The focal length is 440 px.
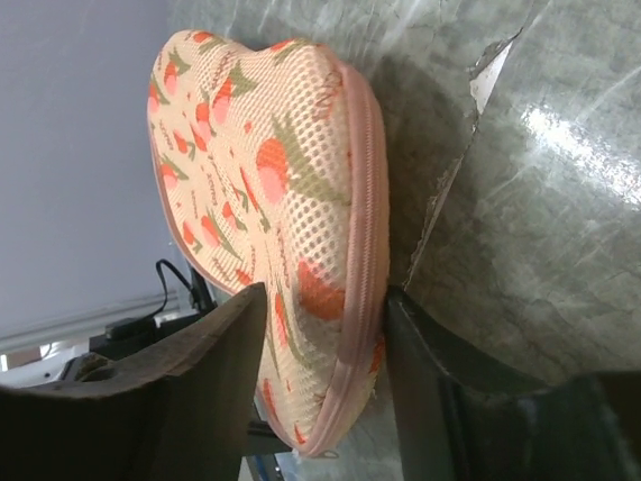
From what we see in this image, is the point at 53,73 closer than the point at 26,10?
No

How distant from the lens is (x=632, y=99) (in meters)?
0.094

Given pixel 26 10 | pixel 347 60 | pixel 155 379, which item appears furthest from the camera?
pixel 26 10

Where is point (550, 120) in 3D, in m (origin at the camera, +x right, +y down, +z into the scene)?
(0.061, -0.032, 0.113)

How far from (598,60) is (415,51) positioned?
6.9cm

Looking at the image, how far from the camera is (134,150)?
687mm

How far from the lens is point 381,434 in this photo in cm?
23.0

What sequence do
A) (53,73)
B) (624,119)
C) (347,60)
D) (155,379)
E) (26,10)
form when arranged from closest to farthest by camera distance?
(155,379), (624,119), (347,60), (26,10), (53,73)

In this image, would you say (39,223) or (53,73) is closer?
(53,73)

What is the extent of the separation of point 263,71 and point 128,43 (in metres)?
0.500

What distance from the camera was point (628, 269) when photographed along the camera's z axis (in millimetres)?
101

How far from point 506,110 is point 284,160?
0.072m

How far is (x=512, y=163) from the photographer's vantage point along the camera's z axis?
0.414 feet

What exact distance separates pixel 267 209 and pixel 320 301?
0.051 metres

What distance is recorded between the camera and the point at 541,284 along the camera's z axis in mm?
124

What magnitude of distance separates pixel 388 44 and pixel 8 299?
843 millimetres

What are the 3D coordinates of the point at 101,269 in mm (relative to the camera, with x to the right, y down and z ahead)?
(-401, 52, 820)

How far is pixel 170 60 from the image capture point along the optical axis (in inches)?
11.57

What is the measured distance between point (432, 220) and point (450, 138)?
0.032 metres

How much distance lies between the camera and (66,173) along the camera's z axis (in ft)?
2.196

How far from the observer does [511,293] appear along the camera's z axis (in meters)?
0.135

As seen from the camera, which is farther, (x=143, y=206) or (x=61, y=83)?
(x=143, y=206)

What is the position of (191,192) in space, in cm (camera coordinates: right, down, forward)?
(-9.8, -3.6, 33.8)
